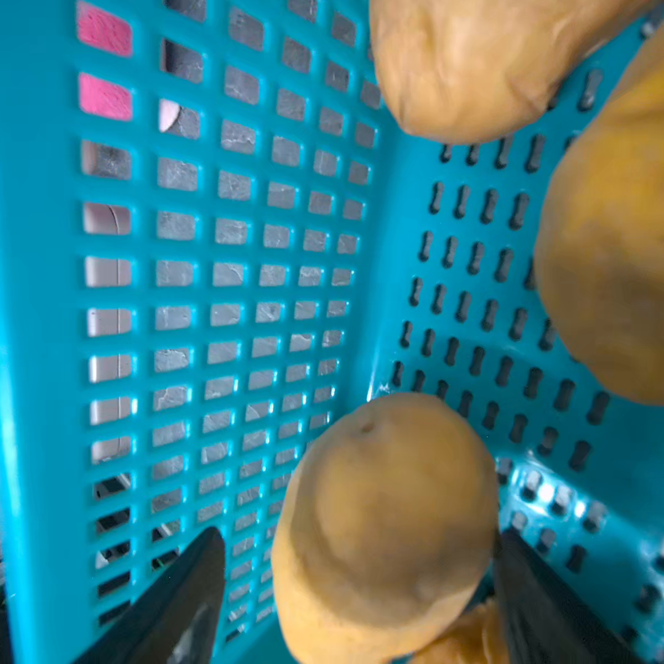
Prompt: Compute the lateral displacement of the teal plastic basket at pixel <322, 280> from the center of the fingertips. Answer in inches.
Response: 0.6 inches to the left.

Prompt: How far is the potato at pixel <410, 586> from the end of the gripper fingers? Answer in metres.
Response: Roughly 0.015 metres.

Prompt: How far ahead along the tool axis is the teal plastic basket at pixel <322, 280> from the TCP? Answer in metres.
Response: Roughly 0.055 metres.

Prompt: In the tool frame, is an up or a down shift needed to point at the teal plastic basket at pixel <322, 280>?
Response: Up.

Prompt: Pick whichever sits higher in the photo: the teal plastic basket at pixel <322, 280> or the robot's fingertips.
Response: The teal plastic basket at pixel <322, 280>.

